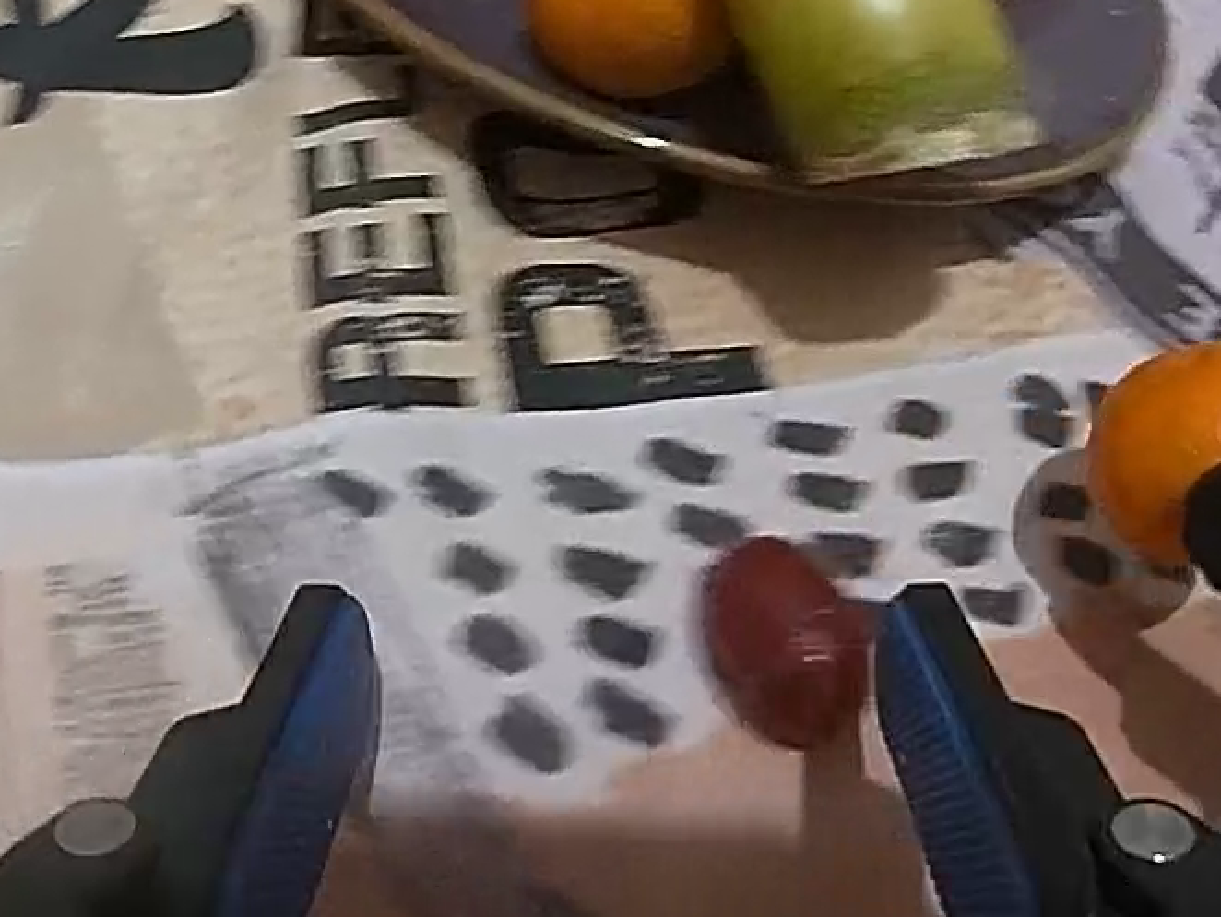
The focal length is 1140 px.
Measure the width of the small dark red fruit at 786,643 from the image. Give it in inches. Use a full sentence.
The width of the small dark red fruit at 786,643 is 0.8 in.
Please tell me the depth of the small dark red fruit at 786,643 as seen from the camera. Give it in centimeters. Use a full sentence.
Measured from the camera, the small dark red fruit at 786,643 is 13.7 cm away.
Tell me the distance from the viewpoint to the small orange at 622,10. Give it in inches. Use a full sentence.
The small orange at 622,10 lies at roughly 6.7 in from the camera.
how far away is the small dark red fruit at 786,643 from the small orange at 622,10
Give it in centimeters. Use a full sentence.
The actual distance between the small orange at 622,10 and the small dark red fruit at 786,643 is close to 9.6 cm.
